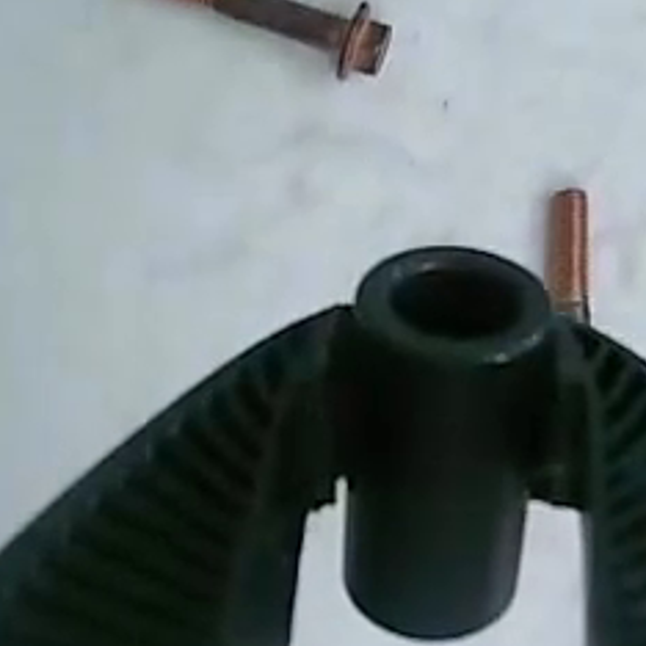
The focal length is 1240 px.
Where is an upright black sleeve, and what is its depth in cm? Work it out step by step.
Location: (443, 476)
Endpoints: (459, 249), (459, 636)
Apparent size = 636 - 249 = 387 px
Actual size ≈ 4.1 cm
Depth = focal length * actual size / apparent size = 1240 * 4.1 / 387 = 13.1 cm
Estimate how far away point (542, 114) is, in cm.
33.1
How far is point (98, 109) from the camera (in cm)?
31.8
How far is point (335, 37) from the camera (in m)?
0.317
